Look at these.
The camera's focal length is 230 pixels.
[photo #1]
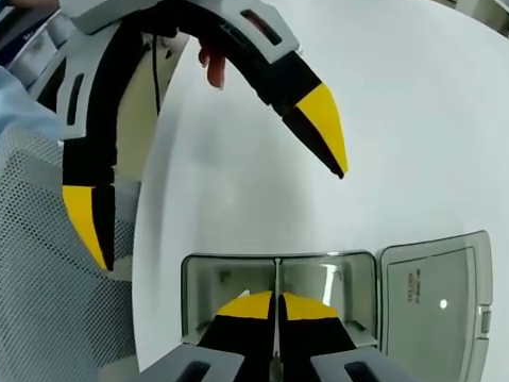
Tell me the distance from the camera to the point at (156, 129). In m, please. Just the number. 0.233
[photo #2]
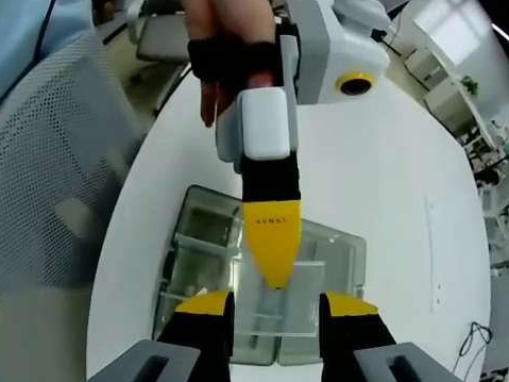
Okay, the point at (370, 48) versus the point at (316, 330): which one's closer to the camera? point at (370, 48)
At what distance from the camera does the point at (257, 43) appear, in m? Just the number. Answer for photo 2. 0.098
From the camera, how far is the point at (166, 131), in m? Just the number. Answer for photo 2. 0.277
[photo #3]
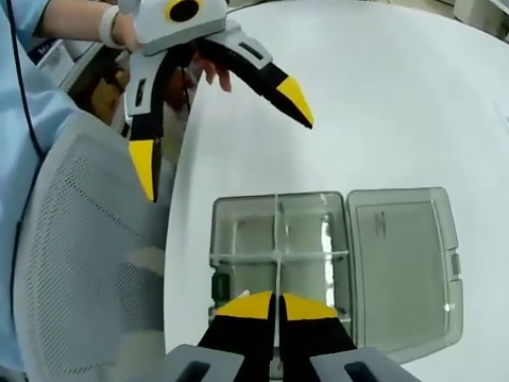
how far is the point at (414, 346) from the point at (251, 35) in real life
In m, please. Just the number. 0.570
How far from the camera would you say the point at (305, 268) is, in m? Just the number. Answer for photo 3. 0.204
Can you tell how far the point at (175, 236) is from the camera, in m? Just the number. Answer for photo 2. 0.188
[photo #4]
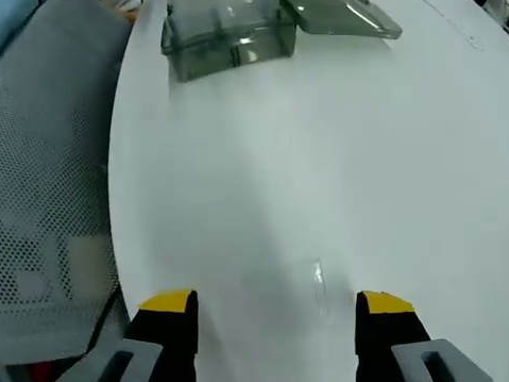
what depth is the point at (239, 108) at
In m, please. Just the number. 0.171
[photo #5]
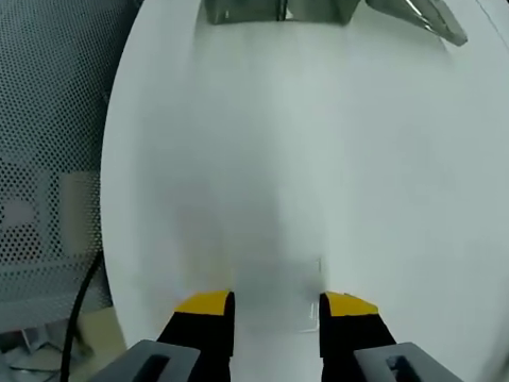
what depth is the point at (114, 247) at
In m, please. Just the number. 0.130
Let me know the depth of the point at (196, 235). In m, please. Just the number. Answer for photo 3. 0.245
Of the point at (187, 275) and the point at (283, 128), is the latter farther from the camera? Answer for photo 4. yes
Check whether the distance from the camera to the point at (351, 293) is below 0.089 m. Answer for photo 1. no
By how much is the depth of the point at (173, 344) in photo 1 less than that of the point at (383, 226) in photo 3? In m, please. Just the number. 0.026
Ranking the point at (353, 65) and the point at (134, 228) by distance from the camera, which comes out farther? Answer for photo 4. point at (353, 65)
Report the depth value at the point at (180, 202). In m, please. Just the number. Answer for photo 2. 0.249
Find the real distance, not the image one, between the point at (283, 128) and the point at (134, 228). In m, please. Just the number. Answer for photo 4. 0.135
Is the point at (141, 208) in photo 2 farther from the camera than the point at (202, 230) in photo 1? yes
